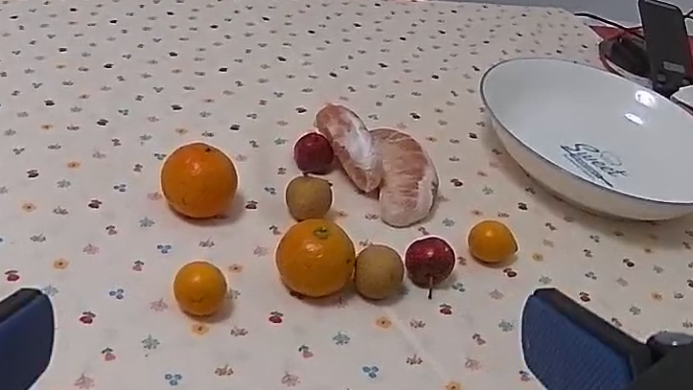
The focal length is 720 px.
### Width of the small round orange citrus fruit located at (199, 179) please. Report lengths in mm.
That'd be about 41 mm.

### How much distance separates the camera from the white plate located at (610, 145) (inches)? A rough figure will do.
Somewhere near 21 in.

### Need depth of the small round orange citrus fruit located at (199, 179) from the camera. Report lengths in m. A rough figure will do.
Looks like 0.38 m.

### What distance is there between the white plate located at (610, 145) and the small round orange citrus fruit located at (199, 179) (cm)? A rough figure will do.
I get 34 cm.

